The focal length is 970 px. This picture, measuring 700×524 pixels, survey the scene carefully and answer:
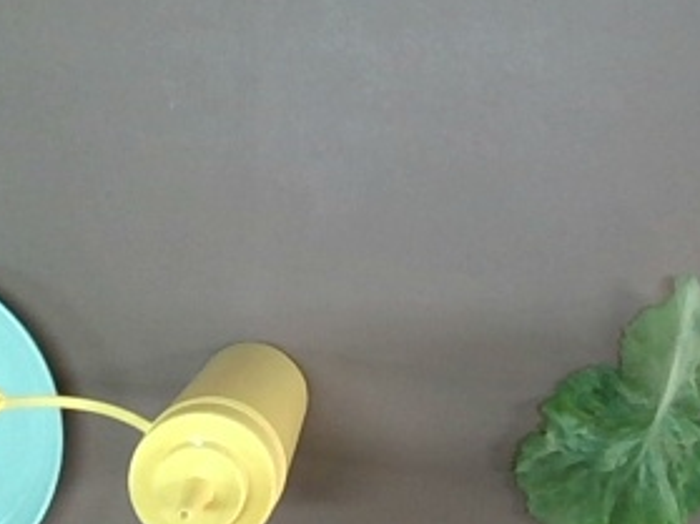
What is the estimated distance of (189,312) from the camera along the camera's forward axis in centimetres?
56.1

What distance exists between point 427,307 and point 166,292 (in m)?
0.149

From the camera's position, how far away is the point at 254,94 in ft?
1.798

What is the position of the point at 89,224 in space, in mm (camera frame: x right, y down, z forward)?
(-147, -21, 561)

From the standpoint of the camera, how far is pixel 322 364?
1.833 feet

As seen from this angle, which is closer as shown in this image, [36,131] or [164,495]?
[164,495]

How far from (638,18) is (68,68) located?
1.040 feet

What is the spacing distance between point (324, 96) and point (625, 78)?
167mm

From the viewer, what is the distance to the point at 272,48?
21.47 inches

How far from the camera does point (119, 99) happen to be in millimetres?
554

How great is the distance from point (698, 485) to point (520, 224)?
18.3 cm

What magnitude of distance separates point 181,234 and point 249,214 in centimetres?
4.0

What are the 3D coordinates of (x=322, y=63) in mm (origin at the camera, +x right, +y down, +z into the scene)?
(-15, -109, 544)

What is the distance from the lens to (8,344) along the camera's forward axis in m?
0.556

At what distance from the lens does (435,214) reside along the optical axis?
0.547m

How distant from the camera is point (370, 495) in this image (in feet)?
1.850

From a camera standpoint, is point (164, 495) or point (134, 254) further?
point (134, 254)

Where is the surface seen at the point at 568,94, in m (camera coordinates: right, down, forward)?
(0.122, -0.093, 0.536)

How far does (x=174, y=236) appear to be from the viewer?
55.8 centimetres

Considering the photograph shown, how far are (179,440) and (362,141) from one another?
0.216 m

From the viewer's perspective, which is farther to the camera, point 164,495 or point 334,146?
point 334,146
